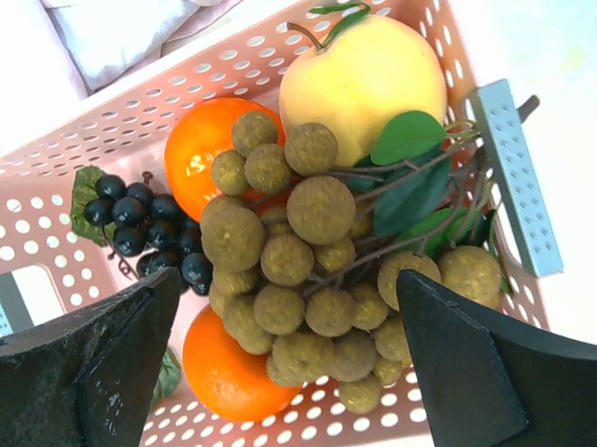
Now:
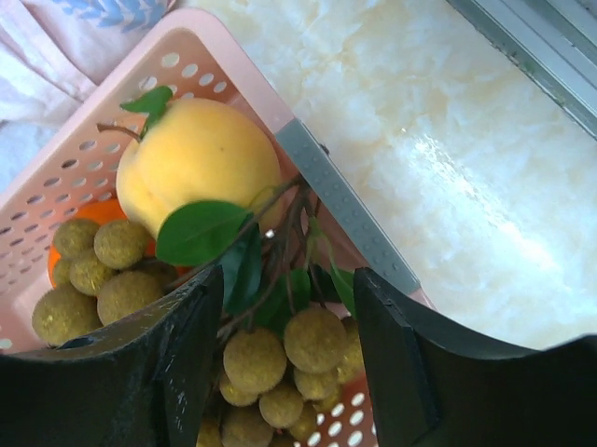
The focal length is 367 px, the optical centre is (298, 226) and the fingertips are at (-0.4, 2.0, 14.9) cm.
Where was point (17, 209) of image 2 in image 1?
[157, 85]
